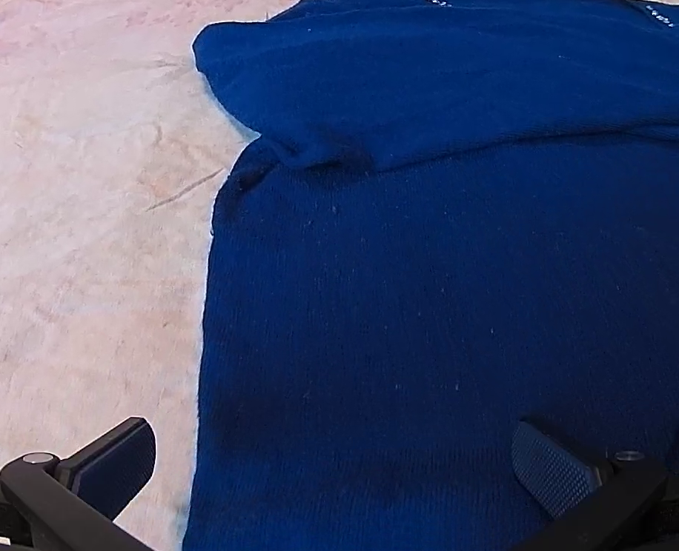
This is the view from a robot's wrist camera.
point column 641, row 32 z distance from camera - 292 millimeters
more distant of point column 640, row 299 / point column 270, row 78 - Point column 270, row 78
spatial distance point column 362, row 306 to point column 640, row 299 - 104 millimeters
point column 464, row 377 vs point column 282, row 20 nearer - Point column 464, row 377
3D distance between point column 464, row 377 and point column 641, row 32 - 269 millimeters
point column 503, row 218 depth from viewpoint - 219 millimeters
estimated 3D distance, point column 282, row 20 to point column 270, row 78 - 74 millimeters
